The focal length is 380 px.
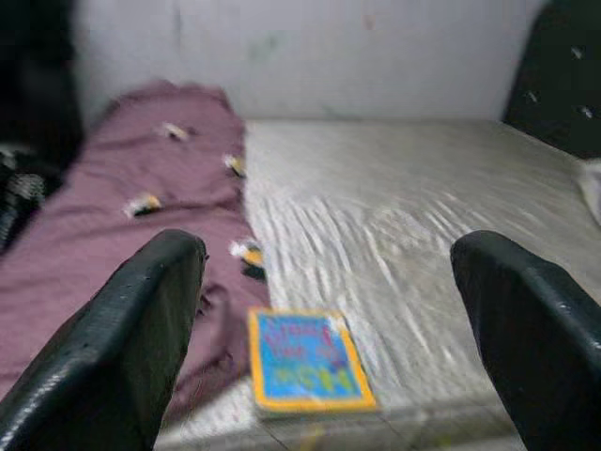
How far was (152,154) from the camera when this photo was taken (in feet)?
3.497

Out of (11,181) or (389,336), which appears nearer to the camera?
(389,336)

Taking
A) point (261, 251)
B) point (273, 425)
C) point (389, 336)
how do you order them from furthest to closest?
point (261, 251) > point (389, 336) > point (273, 425)

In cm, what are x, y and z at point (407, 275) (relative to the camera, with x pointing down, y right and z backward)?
(10.5, 20.3, -72.5)

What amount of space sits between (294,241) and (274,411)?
1.271 feet

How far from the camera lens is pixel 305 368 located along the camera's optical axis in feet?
1.701

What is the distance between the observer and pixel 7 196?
1054 millimetres

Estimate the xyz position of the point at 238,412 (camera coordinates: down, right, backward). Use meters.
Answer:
(0.239, -0.078, -0.474)

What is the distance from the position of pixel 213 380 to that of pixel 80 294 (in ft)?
0.918

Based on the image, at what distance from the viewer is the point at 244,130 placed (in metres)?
1.317

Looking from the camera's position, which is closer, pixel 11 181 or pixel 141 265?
pixel 141 265

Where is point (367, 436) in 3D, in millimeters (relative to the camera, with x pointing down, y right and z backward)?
(274, 85, -482)

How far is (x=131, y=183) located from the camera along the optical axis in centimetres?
92.6

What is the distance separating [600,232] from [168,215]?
100.3 centimetres

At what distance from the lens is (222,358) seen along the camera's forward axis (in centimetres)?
48.8

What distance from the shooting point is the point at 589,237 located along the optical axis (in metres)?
0.882

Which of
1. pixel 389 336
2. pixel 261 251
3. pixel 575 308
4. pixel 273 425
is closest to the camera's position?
pixel 575 308

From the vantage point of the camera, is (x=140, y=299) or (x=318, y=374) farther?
(x=318, y=374)

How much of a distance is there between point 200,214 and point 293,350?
1.295 feet

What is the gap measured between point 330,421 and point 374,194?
0.632 metres

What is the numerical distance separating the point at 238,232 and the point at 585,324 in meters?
0.738

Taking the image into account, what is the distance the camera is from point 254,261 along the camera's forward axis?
709mm

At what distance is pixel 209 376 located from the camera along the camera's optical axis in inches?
18.64
